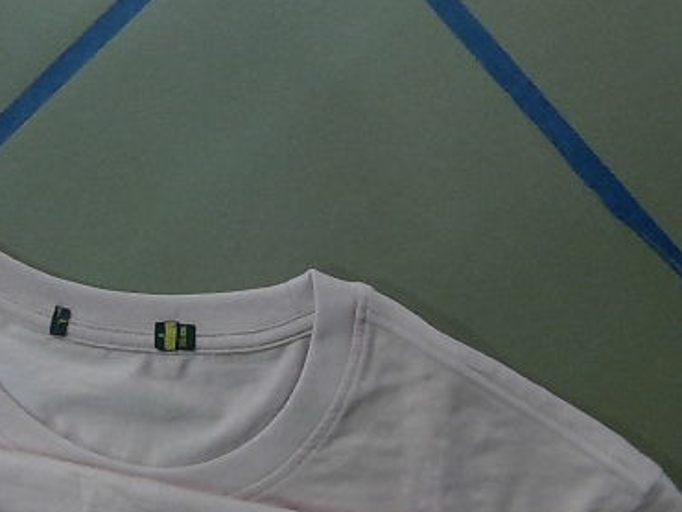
Give me the depth of the point at column 671, row 354. I need it in m. -> Approximately 0.343m.
What depth does the camera see the point at column 155, row 487 at (m)? -> It's roughly 0.356m from the lens.
Give me the depth of the point at column 590, row 203. I need it in m. -> 0.340m or so.
The point at column 100, row 120 from the point at column 434, row 481, distance (m)? -> They're about 0.202m apart.
So how far away from us is the point at column 546, row 369 in this picture (m)? -> The camera is 0.345m from the point at column 546, row 369.
